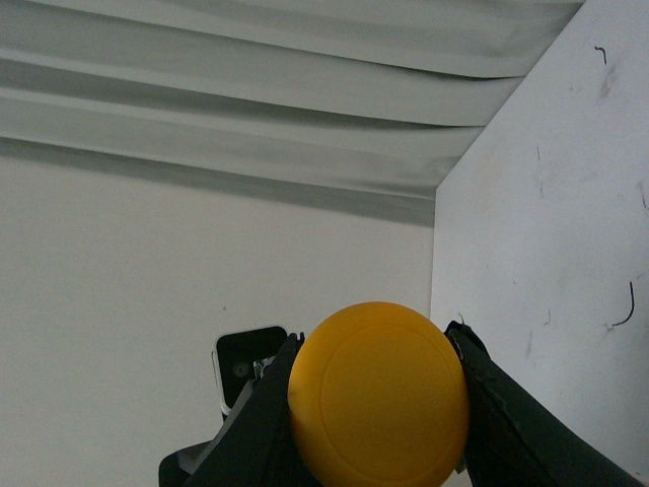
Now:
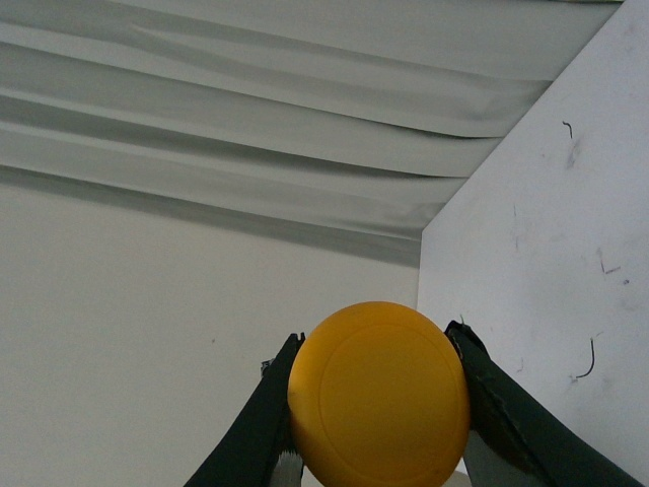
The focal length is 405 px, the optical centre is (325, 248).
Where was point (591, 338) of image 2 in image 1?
[630, 281]
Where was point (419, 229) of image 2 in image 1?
[433, 187]
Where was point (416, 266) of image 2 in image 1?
[430, 225]
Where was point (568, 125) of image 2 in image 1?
[601, 50]
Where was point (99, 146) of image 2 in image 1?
[94, 109]
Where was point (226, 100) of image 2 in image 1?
[222, 48]
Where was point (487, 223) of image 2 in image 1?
[507, 172]
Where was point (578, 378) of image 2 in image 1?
[614, 326]
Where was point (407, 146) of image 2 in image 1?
[419, 92]
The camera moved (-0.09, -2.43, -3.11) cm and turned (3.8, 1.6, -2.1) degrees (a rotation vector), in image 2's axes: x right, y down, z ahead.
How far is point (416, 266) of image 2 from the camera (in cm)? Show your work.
Same point in image 1: (430, 225)
Lens distortion: small
Without the rotation = (430, 225) rotated by (-3.8, -1.6, 2.1) degrees = (418, 256)
Shift in y = 256 − 266 = -10 px
Pixels from centre = 256 − 248 = 8 px
Depth = (focal length × move down − pixels from centre × move ahead) / shift = (405 × (-2.43) − 8 × (-3.11)) / (-10) = (-984.15 − (-24.88)) / (-10) = -959.27 / (-10) = 95.9 cm
